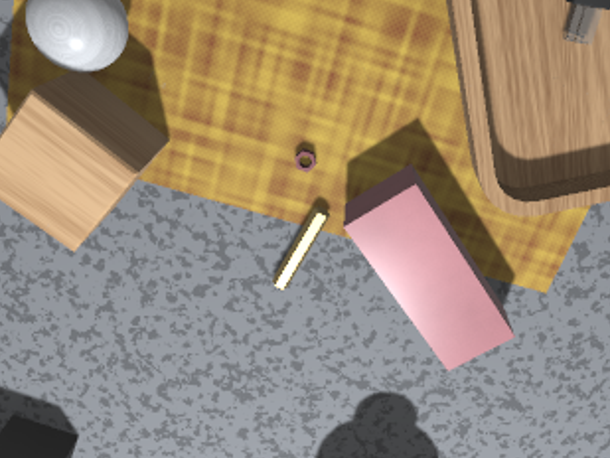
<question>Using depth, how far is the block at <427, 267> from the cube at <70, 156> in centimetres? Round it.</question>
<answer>Close to 17cm.</answer>
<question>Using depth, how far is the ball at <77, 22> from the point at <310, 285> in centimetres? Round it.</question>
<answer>Close to 17cm.</answer>
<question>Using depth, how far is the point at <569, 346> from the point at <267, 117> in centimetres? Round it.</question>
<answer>Close to 21cm.</answer>
